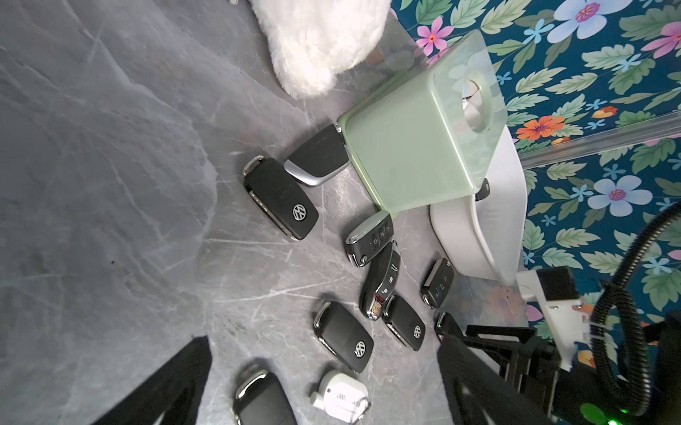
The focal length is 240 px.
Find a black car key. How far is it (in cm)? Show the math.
Position in the image: (270, 185)
Endpoints: (248, 162), (310, 230)
Size in the image = sqrt((310 - 248)**2 + (230 - 162)**2) = 92 px
Actual size ~ 6.8 cm
Depth = focal length * actual size / size in the image = 240 * 6.8 / 92 = 17.7 cm
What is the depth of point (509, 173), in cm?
43.7
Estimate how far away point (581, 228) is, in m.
0.572
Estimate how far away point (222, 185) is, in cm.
17.1
